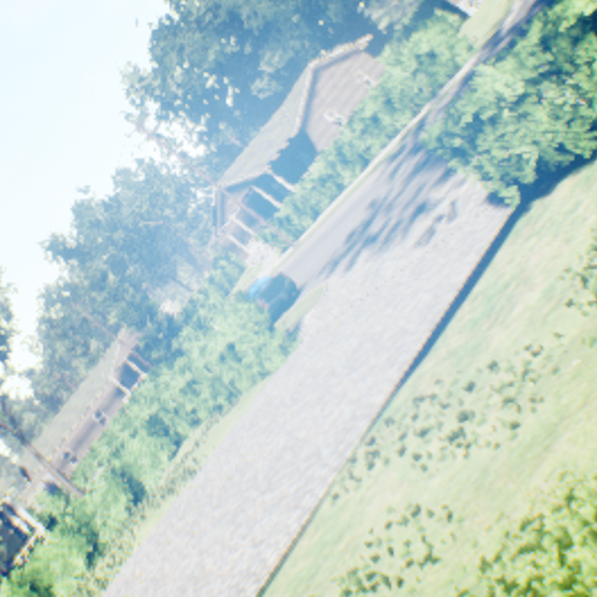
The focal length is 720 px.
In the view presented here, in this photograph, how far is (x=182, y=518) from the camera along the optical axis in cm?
1569

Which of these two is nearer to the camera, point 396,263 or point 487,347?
point 487,347

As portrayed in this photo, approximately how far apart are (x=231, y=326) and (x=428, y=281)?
8428mm

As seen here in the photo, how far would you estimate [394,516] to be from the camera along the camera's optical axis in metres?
7.47

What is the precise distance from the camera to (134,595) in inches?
544

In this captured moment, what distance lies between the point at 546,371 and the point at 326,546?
2.87m

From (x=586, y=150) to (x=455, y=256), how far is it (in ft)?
9.43

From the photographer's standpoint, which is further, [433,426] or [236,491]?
[236,491]

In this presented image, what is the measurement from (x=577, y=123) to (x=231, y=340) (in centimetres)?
1195

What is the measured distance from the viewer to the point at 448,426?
797cm

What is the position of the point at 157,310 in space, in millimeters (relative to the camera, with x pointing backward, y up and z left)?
(-63195, -964, 12612)

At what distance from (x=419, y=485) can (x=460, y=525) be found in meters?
1.38

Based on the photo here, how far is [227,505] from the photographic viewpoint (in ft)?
42.9

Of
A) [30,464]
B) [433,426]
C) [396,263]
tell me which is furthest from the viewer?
[30,464]

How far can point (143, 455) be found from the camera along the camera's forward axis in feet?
90.4

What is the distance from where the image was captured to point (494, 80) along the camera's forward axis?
10.7 m

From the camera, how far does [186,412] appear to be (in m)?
28.5

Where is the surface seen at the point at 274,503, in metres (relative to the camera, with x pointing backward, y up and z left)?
(-10.67, -2.75, 0.43)

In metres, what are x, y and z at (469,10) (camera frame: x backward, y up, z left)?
(-45.76, 18.14, -10.41)

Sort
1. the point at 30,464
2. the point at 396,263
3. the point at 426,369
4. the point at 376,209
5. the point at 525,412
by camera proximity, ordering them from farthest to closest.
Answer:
the point at 30,464 → the point at 376,209 → the point at 396,263 → the point at 426,369 → the point at 525,412

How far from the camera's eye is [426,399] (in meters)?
9.13

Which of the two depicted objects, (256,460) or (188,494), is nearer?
(256,460)

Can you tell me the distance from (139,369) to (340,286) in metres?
57.6
